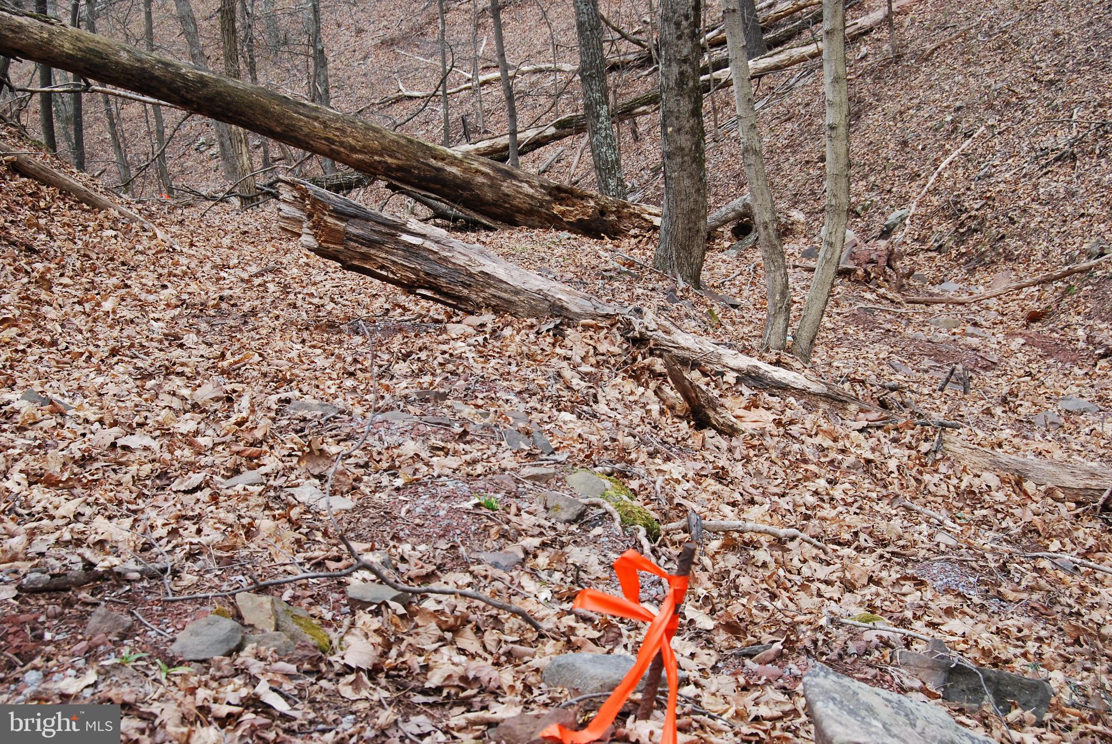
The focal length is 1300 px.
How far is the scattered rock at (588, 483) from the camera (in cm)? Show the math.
Endpoints: (567, 475), (602, 495)
Physical size: about 11.4 cm
Apparent size = sqrt((602 - 567)^2 + (495 - 475)^2) = 40 px
Distance = focal length * physical size / apparent size = 1300 * 11.4 / 40 = 370.5 cm
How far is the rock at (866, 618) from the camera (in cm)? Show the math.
Endpoints: (851, 617), (885, 622)
Physical size: about 7.4 cm
Apparent size = sqrt((885 - 851)^2 + (622 - 617)^2) = 34 px
Distance = focal length * physical size / apparent size = 1300 * 7.4 / 34 = 282.9 cm
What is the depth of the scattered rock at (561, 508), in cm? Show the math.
Endpoints: (537, 498), (583, 516)
Physical size: about 13.0 cm
Apparent size = sqrt((583 - 537)^2 + (516 - 498)^2) = 49 px
Distance = focal length * physical size / apparent size = 1300 * 13.0 / 49 = 344.9 cm
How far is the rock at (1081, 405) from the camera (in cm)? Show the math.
Endpoints: (1058, 401), (1099, 409)
Physical size: about 20.2 cm
Apparent size = sqrt((1099 - 1058)^2 + (409 - 401)^2) = 42 px
Distance = focal length * physical size / apparent size = 1300 * 20.2 / 42 = 625.2 cm
